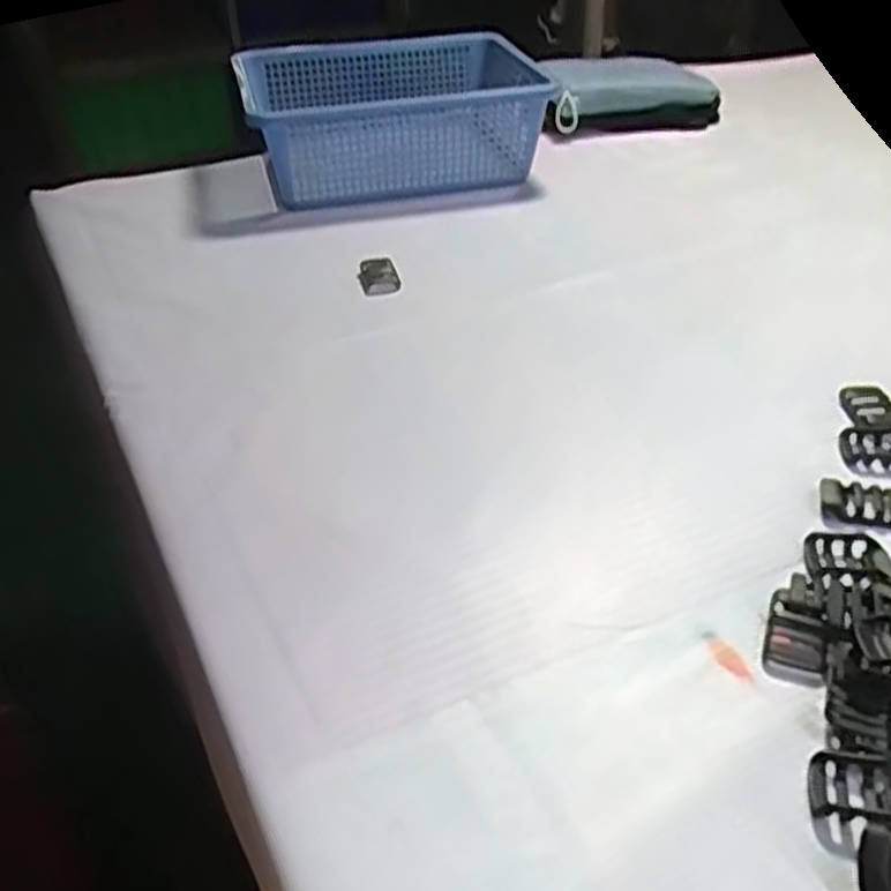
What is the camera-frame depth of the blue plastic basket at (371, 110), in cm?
88.6
